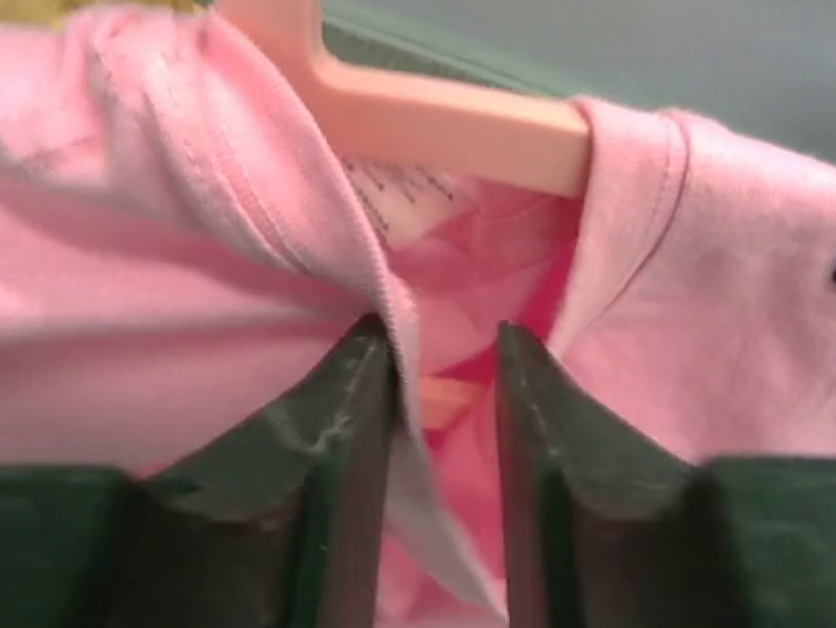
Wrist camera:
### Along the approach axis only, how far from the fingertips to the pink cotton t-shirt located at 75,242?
The approach depth from the fingertips to the pink cotton t-shirt located at 75,242 is about 1.2 centimeters.

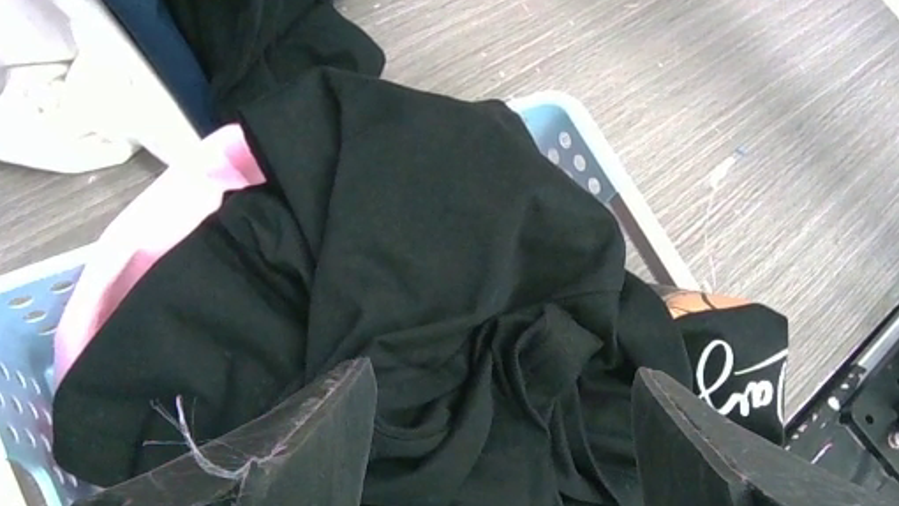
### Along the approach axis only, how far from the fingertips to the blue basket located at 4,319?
The approach depth from the fingertips to the blue basket located at 4,319 is about 7.8 centimeters.

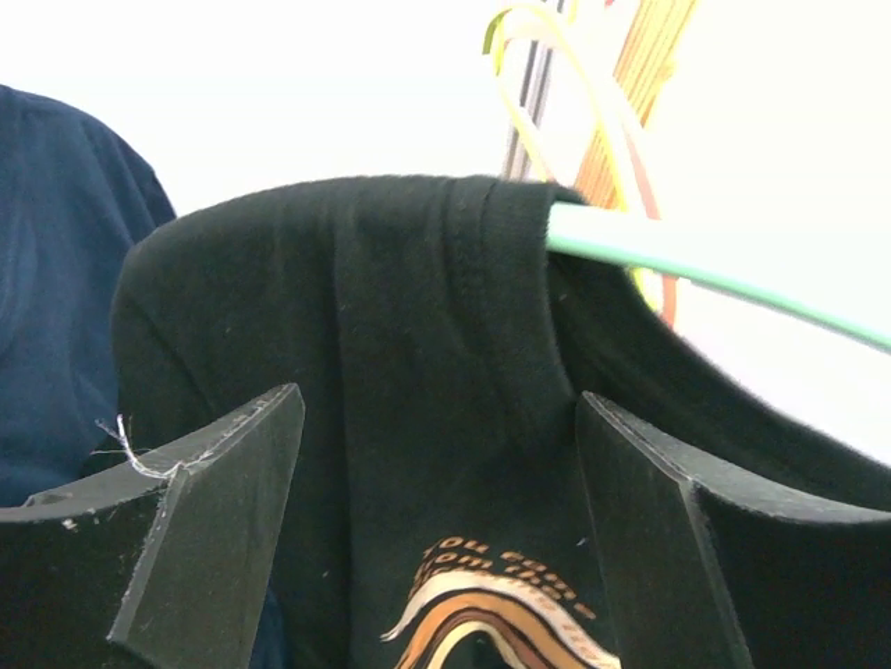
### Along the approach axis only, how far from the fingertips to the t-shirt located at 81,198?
The approach depth from the fingertips to the t-shirt located at 81,198 is about 17.7 centimeters.

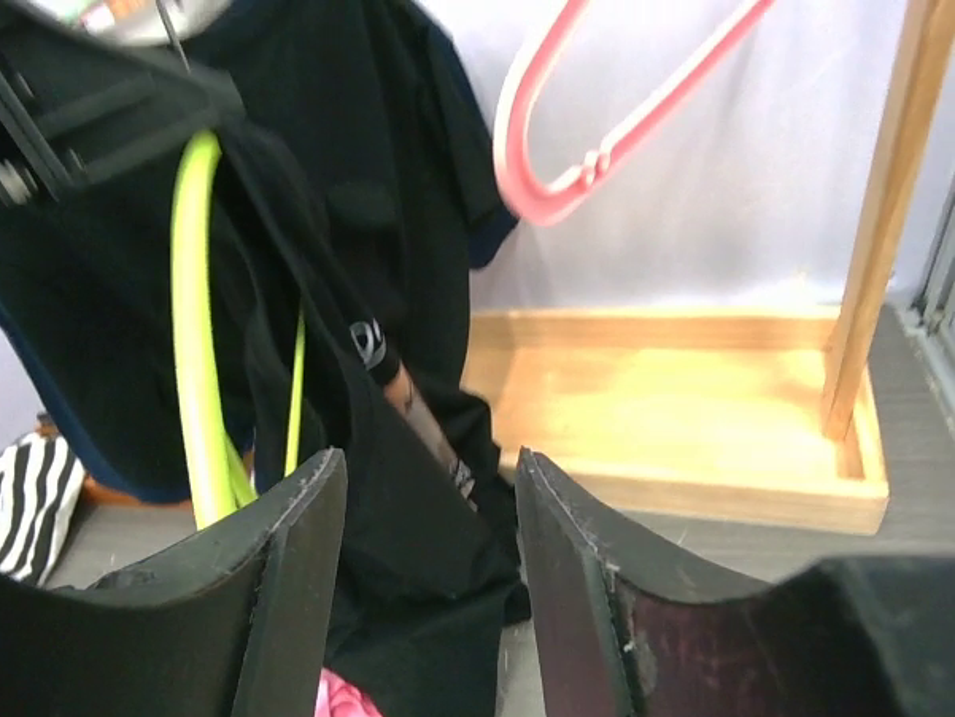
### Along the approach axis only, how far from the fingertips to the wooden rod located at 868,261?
The approach depth from the fingertips to the wooden rod located at 868,261 is about 26.8 centimeters.

